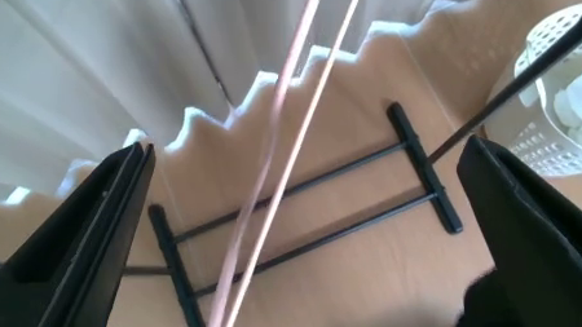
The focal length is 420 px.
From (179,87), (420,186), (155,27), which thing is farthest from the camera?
(420,186)

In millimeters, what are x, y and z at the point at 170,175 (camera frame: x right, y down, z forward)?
(-360, 34, 1238)

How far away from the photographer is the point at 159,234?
116.2cm

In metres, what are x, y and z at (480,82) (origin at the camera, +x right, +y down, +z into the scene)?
(0.560, -0.243, 1.277)

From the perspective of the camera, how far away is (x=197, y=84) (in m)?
1.006

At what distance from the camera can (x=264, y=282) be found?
45.44 inches

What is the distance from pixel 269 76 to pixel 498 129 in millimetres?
649

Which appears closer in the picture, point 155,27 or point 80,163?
point 155,27

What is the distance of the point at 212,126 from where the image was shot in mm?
1271

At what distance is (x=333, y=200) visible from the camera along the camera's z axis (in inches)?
47.38

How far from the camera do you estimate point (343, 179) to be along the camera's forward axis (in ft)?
3.997

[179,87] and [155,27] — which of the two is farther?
[179,87]

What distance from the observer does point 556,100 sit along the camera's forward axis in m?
1.200

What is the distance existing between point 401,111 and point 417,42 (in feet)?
0.824

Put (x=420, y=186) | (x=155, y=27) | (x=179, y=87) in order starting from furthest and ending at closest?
(x=420, y=186)
(x=179, y=87)
(x=155, y=27)

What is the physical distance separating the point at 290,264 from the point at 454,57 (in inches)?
31.16

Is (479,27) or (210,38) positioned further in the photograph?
(479,27)

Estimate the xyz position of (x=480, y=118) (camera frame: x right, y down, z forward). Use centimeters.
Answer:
(35.0, -8.4, 79.6)

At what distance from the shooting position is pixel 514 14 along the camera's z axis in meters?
1.333

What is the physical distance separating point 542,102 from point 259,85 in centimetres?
74.2

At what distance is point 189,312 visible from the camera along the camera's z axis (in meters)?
1.110

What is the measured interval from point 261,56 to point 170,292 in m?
0.696

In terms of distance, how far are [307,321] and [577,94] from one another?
93.1 cm
